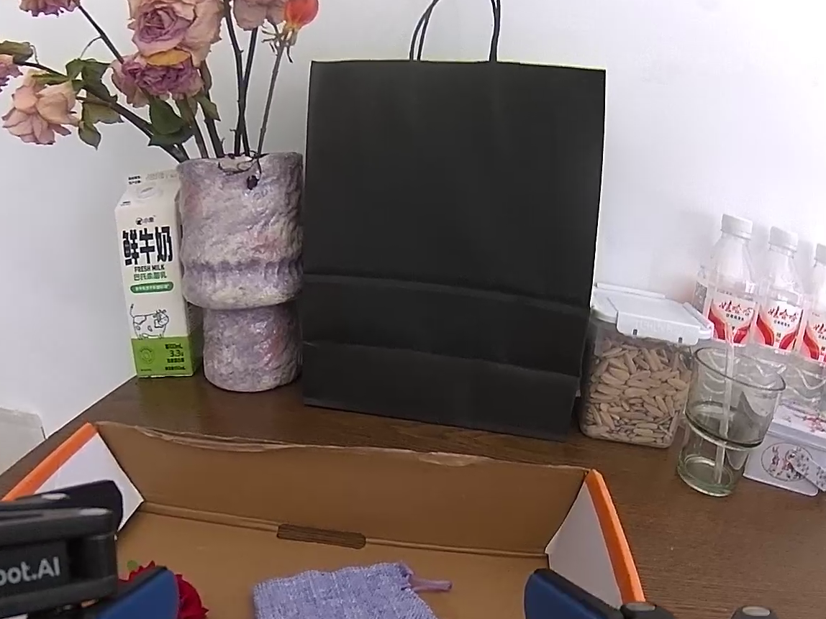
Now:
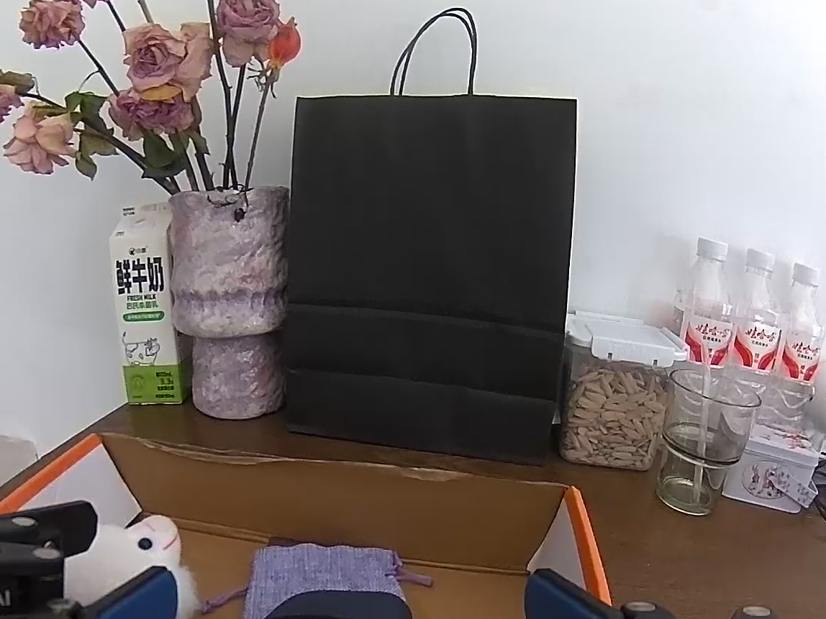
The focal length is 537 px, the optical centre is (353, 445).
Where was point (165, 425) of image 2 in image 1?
[175, 398]
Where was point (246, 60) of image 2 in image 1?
[258, 22]
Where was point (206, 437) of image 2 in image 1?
[218, 411]
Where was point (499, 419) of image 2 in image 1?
[521, 394]
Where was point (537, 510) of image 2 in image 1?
[558, 494]
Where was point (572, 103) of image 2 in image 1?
[601, 73]
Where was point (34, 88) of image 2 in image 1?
[32, 57]
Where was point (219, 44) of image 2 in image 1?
[229, 7]
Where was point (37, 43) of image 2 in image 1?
[35, 10]
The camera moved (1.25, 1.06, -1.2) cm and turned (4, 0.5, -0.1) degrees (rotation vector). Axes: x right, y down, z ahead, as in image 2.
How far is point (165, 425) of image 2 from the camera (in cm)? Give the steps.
Match in image 1: (175, 398)
Lens distortion: too large to triangulate
Depth ≈ 55.7 cm
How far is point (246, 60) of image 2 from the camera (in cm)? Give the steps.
Match in image 1: (258, 22)
Lens distortion: too large to triangulate
Depth ≈ 34.9 cm
